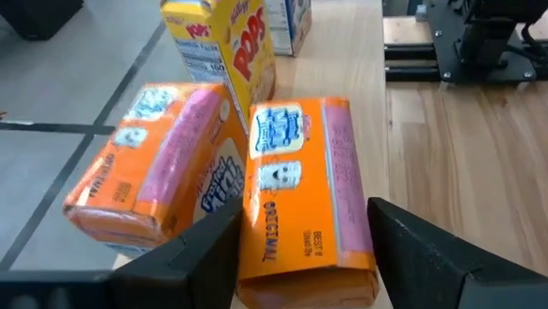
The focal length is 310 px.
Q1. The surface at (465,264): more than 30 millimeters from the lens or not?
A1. yep

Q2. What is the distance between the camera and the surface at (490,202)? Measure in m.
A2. 0.350 meters or so.

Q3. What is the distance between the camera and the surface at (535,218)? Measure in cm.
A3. Its depth is about 33.0 centimeters.

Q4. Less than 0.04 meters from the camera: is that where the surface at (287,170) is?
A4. nope

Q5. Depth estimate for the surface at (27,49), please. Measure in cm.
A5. Approximately 262.1 centimeters.

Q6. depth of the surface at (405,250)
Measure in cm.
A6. Close to 7.8 centimeters.

